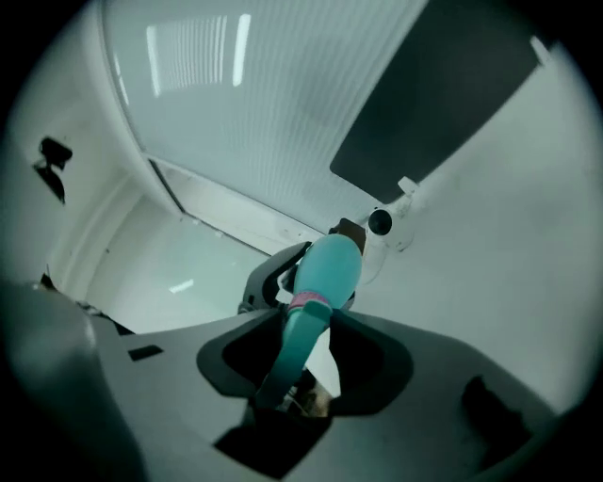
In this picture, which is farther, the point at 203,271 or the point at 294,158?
the point at 203,271

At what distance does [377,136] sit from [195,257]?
6.597 feet

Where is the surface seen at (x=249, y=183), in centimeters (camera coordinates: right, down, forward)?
(-26.4, -28.5, 66.1)

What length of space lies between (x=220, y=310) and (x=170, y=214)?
1453 mm

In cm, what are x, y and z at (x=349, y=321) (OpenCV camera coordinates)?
(3.1, 5.4, 8.5)

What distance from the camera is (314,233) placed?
81.7 cm

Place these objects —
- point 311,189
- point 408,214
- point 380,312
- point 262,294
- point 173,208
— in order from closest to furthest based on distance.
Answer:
point 262,294 → point 380,312 → point 408,214 → point 311,189 → point 173,208

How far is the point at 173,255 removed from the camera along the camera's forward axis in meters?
1.438

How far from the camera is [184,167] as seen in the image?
27.55 inches

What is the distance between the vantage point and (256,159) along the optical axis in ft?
1.727

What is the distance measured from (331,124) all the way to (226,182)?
2.054 ft

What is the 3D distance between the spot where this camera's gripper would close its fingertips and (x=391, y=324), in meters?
0.071

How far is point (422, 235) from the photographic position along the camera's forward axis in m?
0.272

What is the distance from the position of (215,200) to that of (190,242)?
0.635 metres

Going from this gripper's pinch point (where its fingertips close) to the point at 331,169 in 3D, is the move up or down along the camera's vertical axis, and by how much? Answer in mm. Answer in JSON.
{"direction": "up", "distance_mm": 271}

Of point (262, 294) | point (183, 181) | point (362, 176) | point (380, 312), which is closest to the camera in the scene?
point (262, 294)

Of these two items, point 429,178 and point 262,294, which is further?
point 429,178

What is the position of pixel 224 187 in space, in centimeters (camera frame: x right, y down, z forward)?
(-45.4, -30.7, 74.9)

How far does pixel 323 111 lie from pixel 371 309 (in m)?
0.551

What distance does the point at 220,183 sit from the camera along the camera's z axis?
2.404ft

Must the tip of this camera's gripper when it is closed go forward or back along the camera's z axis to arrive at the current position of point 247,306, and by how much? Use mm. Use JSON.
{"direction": "forward", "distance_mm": 48}

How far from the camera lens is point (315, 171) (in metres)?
0.494

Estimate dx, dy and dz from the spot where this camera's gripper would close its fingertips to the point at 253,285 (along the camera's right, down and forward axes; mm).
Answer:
(-52, 3, 58)

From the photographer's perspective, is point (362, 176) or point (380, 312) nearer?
point (380, 312)

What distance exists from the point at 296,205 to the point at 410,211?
1.608 feet

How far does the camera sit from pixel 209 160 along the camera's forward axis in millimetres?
601

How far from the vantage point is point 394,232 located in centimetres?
30.2
